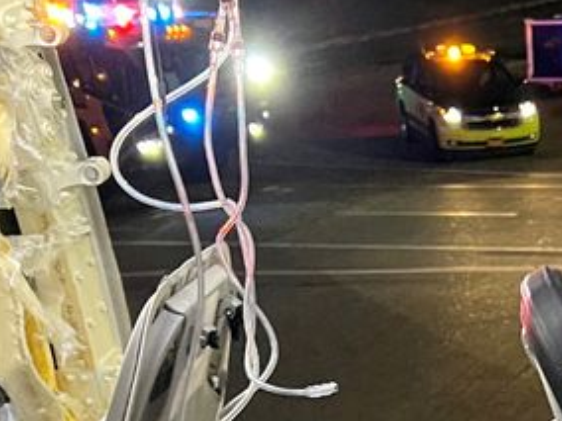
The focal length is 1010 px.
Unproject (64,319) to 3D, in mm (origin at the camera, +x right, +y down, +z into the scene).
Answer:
(-530, 274, 2671)

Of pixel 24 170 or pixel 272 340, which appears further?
pixel 24 170

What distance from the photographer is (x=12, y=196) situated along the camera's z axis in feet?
8.29

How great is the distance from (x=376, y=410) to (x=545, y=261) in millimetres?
1938

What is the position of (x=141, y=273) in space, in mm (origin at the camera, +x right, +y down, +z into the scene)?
(-863, 407, 6715)

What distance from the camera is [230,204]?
1602 millimetres

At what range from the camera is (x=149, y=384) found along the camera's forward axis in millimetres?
1332

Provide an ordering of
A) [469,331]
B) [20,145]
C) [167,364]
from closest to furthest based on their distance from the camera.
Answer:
[167,364] → [20,145] → [469,331]

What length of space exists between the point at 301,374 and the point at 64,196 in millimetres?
2508

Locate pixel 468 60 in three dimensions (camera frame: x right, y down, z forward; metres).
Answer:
(1.58, -1.28, 8.54)

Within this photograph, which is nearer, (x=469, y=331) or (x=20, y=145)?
(x=20, y=145)

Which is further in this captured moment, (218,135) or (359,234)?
(218,135)

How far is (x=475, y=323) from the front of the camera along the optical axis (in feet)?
17.2

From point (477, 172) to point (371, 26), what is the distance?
1187 centimetres

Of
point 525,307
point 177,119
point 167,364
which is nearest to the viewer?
point 167,364

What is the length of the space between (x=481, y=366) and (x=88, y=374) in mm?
2510

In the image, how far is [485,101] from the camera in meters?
8.56

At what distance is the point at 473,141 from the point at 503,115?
34 centimetres

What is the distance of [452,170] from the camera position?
8.52 metres

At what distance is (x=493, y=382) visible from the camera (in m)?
4.56

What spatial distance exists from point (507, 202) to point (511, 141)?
1.49 meters

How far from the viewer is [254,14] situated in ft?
62.7
